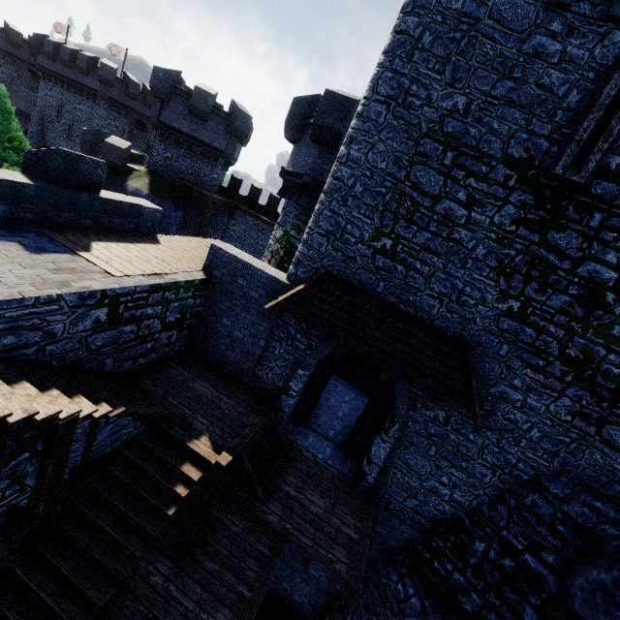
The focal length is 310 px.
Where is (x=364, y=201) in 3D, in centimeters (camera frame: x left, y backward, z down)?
(-149, -846, -295)

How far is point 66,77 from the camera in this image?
3369cm

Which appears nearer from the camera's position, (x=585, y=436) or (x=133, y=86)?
(x=585, y=436)

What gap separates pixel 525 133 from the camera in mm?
7109

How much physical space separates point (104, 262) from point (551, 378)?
11563 millimetres

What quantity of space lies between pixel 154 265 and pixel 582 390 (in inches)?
460

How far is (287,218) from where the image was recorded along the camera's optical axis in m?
15.3

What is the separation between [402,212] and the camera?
820cm

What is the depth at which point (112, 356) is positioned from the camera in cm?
785

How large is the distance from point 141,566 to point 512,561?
9.38m

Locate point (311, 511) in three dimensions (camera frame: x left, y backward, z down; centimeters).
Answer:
(-4, -822, 536)

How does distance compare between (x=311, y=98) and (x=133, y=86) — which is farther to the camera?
(x=133, y=86)

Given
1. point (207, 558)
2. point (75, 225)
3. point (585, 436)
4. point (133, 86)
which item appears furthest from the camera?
point (133, 86)

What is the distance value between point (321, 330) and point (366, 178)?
176 inches

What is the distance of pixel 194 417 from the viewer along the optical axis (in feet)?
27.3

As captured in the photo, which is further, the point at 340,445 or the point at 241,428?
the point at 340,445

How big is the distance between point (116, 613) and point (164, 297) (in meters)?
7.12

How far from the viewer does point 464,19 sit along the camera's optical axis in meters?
7.12

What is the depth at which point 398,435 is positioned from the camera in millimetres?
9242

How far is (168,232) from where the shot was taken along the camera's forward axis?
2238cm

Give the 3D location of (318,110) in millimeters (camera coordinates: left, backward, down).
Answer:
(-323, -12164, -7812)

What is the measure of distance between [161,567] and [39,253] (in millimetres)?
8053

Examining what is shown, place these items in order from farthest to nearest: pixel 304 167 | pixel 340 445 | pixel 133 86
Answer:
pixel 133 86, pixel 304 167, pixel 340 445
